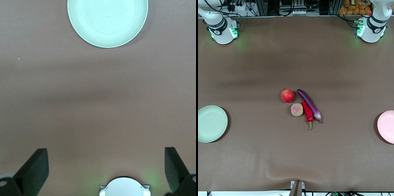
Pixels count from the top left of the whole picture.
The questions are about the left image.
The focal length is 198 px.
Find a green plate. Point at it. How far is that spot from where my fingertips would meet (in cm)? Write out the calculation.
Where the fingertips would meet: at (106, 150), depth ≈ 16.4 cm
Green plate: at (107, 4), depth ≈ 56.0 cm
Ahead = object depth − fingertip depth = 56.0 − 16.4 = 39.6 cm
Right of the fingertips ≈ -2.4 cm
Down from the fingertips ≈ -27.2 cm
Straight-line distance = √(ahead² + right² + down²) = √(39.6² + (-2.4)² + (-27.2)²) = 48.1 cm
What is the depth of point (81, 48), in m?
0.602
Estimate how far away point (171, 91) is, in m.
0.618
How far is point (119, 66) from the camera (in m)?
0.609
